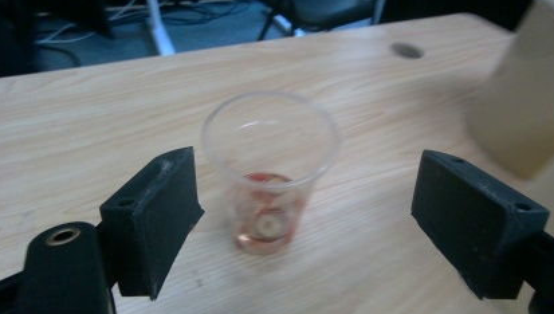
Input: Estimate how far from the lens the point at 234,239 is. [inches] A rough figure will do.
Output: 8 in
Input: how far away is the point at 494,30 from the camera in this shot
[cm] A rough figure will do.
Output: 52 cm
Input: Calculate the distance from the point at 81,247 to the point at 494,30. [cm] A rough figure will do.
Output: 68 cm
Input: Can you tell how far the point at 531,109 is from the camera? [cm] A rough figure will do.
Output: 25 cm
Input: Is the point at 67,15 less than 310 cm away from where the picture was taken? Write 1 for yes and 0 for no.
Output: 1
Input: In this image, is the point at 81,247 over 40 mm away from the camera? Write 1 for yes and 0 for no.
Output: 1
